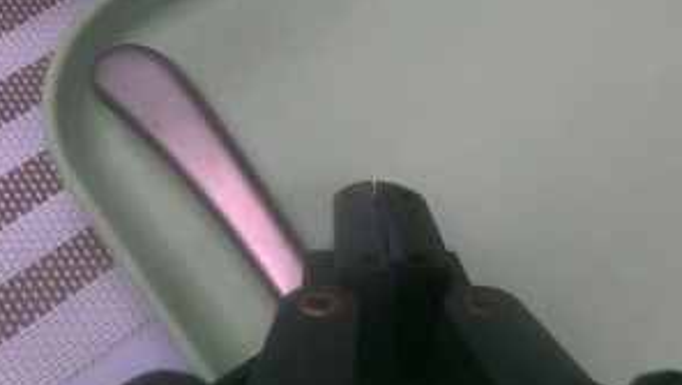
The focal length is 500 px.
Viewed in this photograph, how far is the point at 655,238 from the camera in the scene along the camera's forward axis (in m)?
0.121

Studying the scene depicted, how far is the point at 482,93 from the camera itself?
0.127 m

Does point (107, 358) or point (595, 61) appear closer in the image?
point (107, 358)

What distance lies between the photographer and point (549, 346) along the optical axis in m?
0.062

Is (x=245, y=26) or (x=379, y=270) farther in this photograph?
(x=245, y=26)

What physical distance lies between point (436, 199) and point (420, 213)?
0.031 m

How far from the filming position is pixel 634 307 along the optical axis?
11.6 cm

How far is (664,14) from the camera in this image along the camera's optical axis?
139 mm

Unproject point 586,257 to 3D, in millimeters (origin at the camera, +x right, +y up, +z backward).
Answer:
(57, -15, -118)

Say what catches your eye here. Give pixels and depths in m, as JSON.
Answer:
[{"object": "metal utensil handle", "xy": [183, 144], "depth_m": 0.114}]

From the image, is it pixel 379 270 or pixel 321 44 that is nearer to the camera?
pixel 379 270

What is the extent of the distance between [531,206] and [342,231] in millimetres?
58

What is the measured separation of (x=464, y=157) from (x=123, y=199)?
0.262 ft

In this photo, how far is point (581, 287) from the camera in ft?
0.382

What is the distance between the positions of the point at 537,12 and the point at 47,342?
14.4 centimetres

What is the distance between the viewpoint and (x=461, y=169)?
12.1 centimetres

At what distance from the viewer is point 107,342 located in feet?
0.349

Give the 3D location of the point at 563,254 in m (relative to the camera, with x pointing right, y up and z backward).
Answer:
(0.052, -0.015, -0.118)
